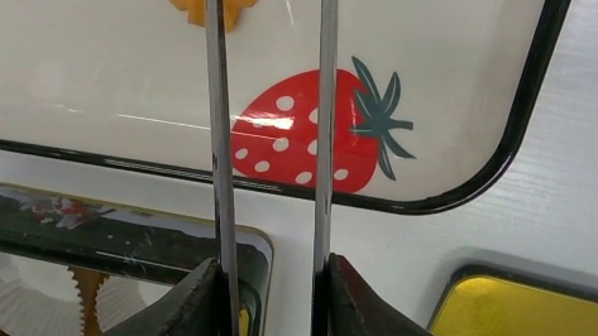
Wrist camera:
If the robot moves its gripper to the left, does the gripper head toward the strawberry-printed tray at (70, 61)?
yes
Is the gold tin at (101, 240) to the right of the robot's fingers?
no
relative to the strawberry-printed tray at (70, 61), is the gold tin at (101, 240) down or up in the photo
down
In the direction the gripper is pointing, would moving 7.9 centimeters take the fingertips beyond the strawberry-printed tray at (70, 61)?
no
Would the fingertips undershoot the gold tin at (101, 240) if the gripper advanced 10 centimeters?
no
